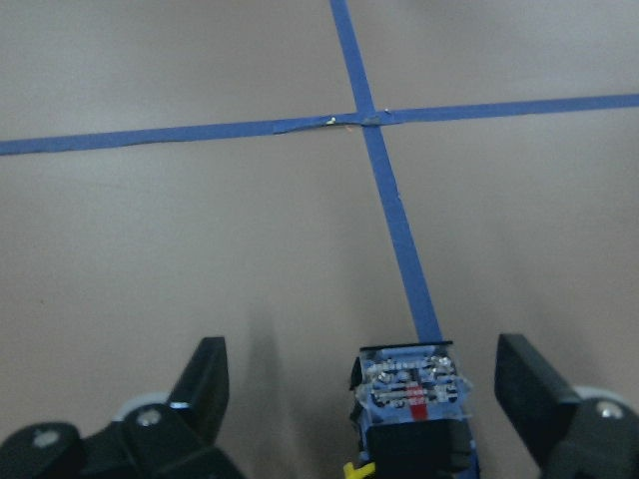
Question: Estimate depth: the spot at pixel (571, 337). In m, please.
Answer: 0.194

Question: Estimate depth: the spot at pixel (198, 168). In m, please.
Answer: 0.221

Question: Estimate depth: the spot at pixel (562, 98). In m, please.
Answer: 0.267

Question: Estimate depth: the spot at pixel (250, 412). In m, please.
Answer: 0.169

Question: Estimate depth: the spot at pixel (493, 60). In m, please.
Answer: 0.278

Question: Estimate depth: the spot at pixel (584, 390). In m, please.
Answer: 0.176

